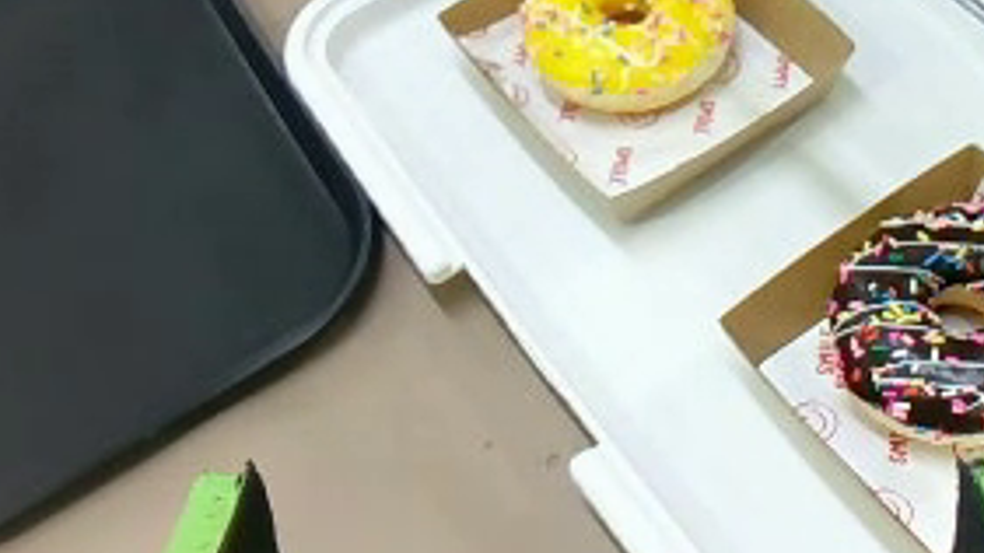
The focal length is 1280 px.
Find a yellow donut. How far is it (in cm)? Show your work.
Pixel: (628, 15)
Edges: (523, 24), (733, 24)
Size in pixels = 733 - 523 = 210 px
Actual size ≈ 9.4 cm
Distance = focal length · actual size / size in pixels = 1280 · 9.4 / 210 = 57.3 cm
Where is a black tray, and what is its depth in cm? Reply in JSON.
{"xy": [82, 215], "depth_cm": 58.9}
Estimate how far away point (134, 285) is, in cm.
55.9
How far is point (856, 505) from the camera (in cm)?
43.4
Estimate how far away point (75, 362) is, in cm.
53.6
